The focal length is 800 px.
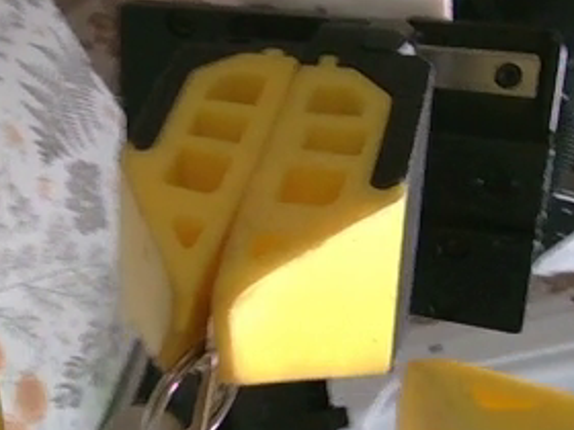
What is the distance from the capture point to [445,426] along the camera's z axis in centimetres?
8.3

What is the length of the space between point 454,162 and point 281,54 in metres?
0.050

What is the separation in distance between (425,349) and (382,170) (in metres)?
0.365

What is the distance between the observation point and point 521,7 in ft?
0.761

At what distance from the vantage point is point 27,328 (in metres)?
0.500

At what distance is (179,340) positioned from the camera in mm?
120

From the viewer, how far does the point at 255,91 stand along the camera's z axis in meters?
0.154

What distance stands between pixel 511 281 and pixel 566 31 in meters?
0.088

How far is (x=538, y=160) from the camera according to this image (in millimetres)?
182

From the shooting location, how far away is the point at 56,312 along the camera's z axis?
0.532 meters

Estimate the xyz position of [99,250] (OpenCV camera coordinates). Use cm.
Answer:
(-14.4, 2.7, 60.9)

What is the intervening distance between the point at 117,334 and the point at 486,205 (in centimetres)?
44.9

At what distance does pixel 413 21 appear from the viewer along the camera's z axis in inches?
7.37

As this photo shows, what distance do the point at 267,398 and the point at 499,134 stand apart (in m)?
0.351

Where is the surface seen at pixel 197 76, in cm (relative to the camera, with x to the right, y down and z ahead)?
(-1.8, -2.7, 15.4)

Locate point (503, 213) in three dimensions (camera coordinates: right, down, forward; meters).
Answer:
(0.047, -0.001, 0.186)

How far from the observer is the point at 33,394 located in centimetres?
48.6

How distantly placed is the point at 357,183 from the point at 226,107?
3.1 centimetres
